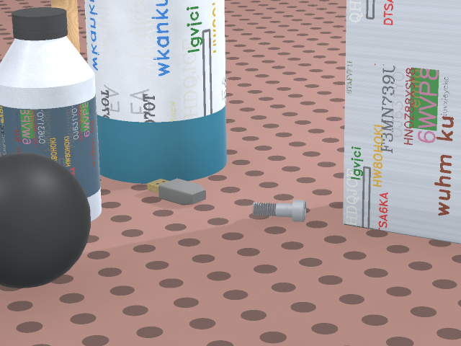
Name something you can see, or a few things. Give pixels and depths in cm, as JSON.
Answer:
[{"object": "ball", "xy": [39, 220], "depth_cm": 55.2}, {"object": "bolt", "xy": [282, 210], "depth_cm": 66.8}]

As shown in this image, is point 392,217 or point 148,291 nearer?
point 148,291

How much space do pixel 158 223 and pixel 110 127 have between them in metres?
0.10

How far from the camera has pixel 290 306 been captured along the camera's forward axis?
1.841 feet

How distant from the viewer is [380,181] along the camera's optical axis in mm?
646

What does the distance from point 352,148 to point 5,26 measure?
68.7 cm

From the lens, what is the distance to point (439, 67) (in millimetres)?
611

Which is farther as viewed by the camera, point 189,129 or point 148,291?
point 189,129

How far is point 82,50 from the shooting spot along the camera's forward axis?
3.687ft

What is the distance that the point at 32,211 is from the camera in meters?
0.55

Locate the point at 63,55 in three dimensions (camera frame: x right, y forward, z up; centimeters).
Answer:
(-9.2, 64.9, 6.4)

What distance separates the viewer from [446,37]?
60.5cm

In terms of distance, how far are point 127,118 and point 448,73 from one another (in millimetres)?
213

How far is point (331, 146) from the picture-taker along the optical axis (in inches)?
31.92

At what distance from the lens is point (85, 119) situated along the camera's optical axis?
2.158ft

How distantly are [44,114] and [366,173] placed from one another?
0.587 ft

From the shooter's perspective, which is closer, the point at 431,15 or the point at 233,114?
the point at 431,15

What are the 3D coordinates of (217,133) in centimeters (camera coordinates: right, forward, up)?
(-0.8, 75.4, 2.5)
